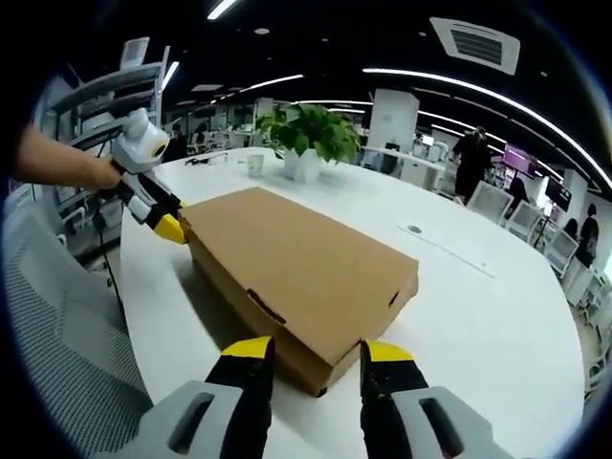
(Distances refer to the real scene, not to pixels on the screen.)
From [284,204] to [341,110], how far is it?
6.635m

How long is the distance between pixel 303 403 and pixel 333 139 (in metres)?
0.686

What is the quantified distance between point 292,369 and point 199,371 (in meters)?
0.106

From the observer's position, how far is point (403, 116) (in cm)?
432.2

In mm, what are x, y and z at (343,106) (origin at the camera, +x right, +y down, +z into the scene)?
(895, -4354, 5229)

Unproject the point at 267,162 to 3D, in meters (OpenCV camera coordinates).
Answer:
(-0.260, -0.452, 1.013)

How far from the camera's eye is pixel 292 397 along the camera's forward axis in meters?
0.151

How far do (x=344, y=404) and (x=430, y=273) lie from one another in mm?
280

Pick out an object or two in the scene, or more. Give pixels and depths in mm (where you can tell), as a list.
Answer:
- table (479,306): 259 mm
- grey mesh chair (58,326)
- box (301,273): 156 mm
- white pot (302,167): 691 mm

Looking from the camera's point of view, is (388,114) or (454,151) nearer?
(454,151)

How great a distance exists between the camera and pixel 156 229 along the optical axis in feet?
0.641

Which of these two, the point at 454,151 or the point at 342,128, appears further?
the point at 454,151

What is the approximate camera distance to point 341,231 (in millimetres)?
212

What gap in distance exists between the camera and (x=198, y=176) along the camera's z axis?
740 millimetres

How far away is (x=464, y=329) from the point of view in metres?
0.222

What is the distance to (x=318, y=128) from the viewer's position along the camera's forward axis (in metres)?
0.584

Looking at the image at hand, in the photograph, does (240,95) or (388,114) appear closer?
(388,114)

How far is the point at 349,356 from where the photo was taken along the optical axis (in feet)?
0.357
